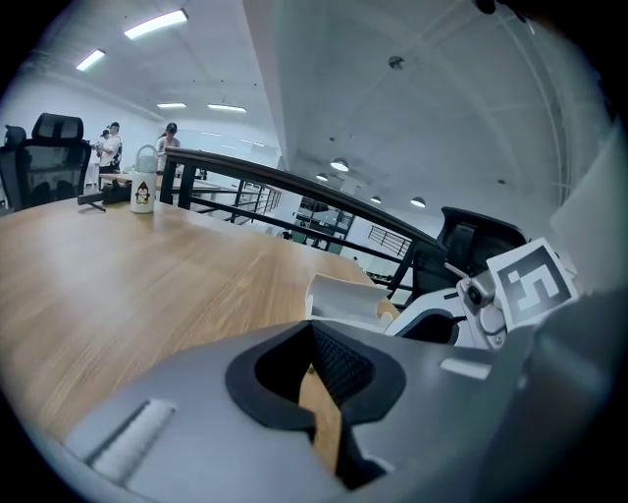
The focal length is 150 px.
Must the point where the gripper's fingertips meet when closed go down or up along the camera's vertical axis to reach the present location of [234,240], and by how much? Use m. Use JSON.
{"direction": "up", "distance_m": 0.074}

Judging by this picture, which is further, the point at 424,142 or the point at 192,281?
the point at 424,142

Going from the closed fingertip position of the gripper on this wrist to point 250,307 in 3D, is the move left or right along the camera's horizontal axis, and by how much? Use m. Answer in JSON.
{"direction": "left", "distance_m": 0.093}

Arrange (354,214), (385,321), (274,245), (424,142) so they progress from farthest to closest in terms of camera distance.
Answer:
1. (424,142)
2. (354,214)
3. (274,245)
4. (385,321)

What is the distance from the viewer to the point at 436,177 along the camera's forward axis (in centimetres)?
380.4

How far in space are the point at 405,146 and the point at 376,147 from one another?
0.974 metres

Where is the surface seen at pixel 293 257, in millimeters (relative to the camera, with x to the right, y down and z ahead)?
(-43, 31, 430)

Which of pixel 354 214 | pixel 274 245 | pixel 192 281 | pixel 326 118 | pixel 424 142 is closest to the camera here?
pixel 192 281

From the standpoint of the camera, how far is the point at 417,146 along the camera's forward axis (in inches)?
118.19

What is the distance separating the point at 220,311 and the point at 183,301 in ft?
0.176

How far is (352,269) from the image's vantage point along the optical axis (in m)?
0.514

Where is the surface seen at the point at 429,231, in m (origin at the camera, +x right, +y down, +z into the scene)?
(4.982, -0.656, 5.077)

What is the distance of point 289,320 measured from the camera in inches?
7.96

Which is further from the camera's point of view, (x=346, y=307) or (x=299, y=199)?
(x=299, y=199)

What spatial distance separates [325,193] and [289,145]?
415.3 cm

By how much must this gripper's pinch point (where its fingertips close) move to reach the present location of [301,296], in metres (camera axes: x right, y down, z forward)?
(-0.021, 0.039, 0.160)

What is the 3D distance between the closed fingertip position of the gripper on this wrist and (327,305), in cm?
15.8

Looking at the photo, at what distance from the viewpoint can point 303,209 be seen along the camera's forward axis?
6755 millimetres

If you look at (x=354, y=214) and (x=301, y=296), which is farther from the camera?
(x=354, y=214)

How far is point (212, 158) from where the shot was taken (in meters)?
0.565

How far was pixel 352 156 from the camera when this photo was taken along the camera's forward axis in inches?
197.13

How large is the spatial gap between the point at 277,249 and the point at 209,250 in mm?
199

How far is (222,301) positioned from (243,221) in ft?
8.877

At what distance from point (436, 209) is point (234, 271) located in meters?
7.408

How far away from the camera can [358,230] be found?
678.3cm

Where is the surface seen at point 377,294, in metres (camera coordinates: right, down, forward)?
(0.138, 0.094, 0.272)

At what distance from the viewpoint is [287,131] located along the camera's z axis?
2615 mm
